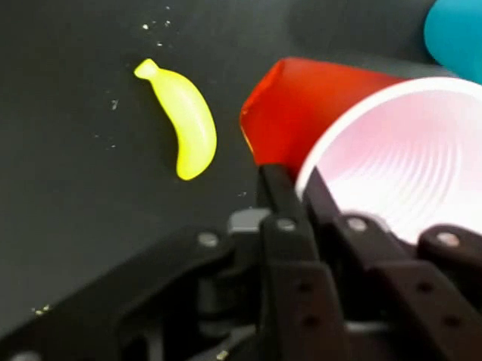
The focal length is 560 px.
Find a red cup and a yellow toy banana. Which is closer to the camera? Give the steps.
Red cup: at (312, 104), depth ≈ 17.7 cm
Yellow toy banana: at (188, 118), depth ≈ 40.4 cm
Comparison: 17.7 < 40.4
Closer: red cup
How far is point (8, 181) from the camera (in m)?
0.436
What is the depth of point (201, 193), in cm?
45.4
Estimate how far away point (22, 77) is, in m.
0.408
